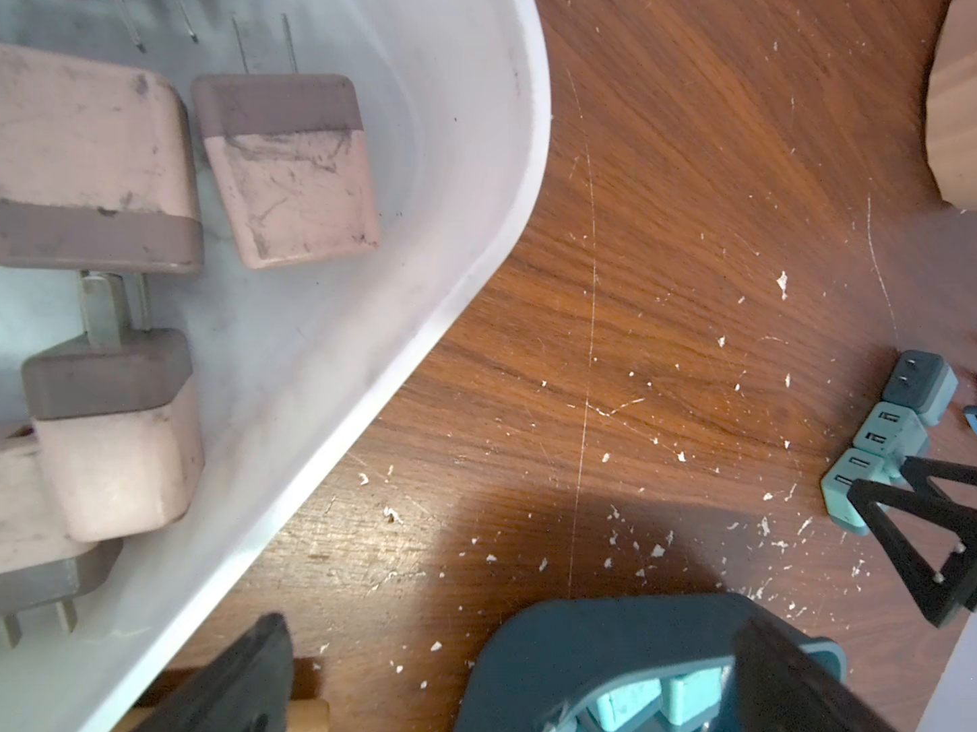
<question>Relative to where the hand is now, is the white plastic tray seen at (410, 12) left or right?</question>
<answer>Left</answer>
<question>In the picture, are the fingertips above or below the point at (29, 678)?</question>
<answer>Above</answer>
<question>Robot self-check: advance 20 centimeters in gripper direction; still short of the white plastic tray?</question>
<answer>Nope</answer>
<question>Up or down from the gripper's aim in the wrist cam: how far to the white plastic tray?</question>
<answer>Up: 11.3 centimeters</answer>
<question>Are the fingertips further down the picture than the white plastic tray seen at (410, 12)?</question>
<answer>Yep</answer>
